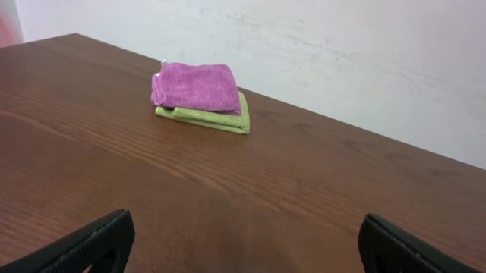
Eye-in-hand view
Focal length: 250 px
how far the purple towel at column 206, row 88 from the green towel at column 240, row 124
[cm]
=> approx. 9.0 centimetres
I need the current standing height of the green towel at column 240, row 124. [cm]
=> approx. 2.5 centimetres
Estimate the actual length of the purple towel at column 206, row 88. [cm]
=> approx. 15.3 centimetres
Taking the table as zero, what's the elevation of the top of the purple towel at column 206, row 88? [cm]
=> approx. 7.3 centimetres
